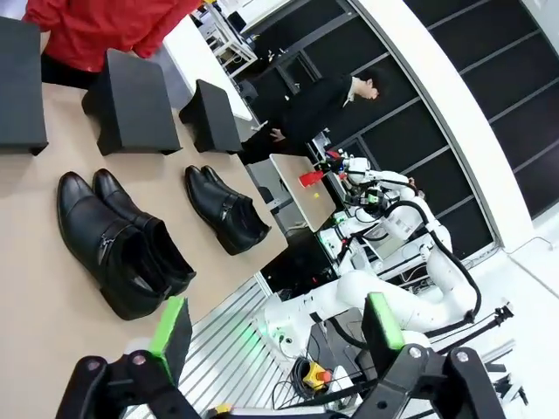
Q1. Measure how much further back the point at x=279, y=406 is relative to the point at x=80, y=132. [cm] Reply in plain English.
A1. 31 centimetres behind.

Q2. How far off is the point at x=374, y=126 from whoever took this picture? [cm] Reply in plain English.
A2. Estimated at 421 centimetres.

Q3. Need to know the nearer one: the point at x=532, y=161 or the point at x=550, y=258. Reply in plain English.
A3. The point at x=550, y=258 is nearer.

Q4. In the actual world, the point at x=491, y=147 is how far from the point at x=550, y=258? [cm] Reply in plain English.
A4. 163 centimetres or so.

Q5. Looking at this photo, what's the depth of the point at x=491, y=147? [cm] Reply in plain English.
A5. It's roughly 342 centimetres from the lens.

